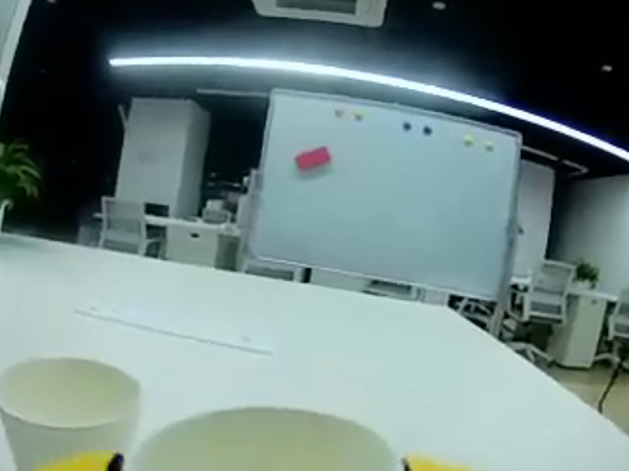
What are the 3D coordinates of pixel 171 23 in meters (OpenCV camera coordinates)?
(-1.255, -2.021, 3.204)

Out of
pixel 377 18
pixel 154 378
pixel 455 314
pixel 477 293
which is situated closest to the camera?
pixel 154 378

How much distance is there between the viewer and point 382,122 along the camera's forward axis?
1.306 metres

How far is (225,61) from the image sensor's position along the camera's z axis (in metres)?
3.858

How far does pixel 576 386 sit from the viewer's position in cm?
275.6

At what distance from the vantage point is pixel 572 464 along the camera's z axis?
277 millimetres

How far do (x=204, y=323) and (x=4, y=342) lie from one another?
0.980 ft

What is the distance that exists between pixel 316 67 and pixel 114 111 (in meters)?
3.363

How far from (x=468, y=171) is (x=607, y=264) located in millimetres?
4900

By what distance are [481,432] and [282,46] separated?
3946 millimetres

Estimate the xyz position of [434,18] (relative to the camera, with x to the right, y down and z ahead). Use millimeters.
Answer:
(997, -1735, 2764)

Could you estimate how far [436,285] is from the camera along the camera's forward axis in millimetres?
1293

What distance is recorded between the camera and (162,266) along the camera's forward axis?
991 millimetres

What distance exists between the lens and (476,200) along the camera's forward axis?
1.281 m

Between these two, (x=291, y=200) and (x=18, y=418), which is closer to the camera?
(x=18, y=418)

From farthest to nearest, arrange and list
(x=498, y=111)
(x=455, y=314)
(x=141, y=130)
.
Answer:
1. (x=141, y=130)
2. (x=498, y=111)
3. (x=455, y=314)

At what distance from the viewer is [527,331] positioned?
11.743 ft

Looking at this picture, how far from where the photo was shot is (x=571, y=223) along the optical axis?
5.593 m

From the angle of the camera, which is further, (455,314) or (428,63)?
(428,63)

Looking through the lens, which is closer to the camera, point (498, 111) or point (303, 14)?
point (303, 14)

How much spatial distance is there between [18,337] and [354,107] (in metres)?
1.205

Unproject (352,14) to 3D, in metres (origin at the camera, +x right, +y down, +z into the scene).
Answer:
(0.323, -1.629, 2.623)

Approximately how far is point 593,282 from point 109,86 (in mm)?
6712
